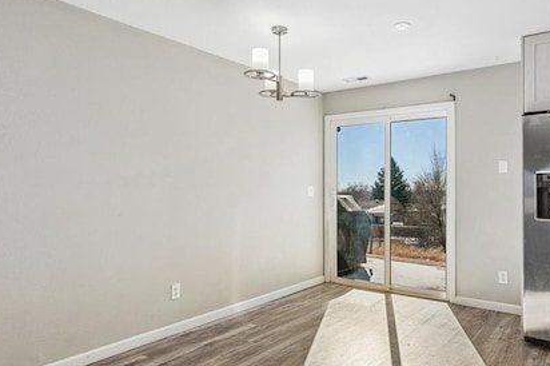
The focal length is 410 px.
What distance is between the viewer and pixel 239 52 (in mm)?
3992

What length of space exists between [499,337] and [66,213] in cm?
359

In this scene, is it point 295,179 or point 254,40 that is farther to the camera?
point 295,179

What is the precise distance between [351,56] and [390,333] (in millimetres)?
2594

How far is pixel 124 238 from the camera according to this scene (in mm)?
3439

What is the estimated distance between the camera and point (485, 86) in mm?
4197

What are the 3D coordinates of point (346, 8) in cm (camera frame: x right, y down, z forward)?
(52, -124, 291)

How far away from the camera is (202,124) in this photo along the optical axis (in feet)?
13.2

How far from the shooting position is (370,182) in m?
5.22

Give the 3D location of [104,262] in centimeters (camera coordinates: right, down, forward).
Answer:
(-127, 60, 331)

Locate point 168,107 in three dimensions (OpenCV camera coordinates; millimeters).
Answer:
(-905, -658, 3741)

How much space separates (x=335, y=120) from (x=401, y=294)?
93.3 inches

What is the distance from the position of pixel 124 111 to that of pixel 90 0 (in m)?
0.81

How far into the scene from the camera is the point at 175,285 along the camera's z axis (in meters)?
3.79

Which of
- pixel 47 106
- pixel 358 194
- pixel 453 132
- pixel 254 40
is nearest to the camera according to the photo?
pixel 47 106

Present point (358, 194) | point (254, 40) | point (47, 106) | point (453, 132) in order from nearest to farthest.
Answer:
point (47, 106)
point (254, 40)
point (453, 132)
point (358, 194)

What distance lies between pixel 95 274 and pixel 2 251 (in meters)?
0.63

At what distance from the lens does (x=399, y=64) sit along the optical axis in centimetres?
418

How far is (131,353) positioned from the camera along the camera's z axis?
11.2 ft

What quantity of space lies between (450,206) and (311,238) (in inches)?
70.4

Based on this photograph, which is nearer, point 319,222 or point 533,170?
point 533,170

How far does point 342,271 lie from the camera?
550 cm

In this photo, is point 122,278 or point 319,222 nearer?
point 122,278
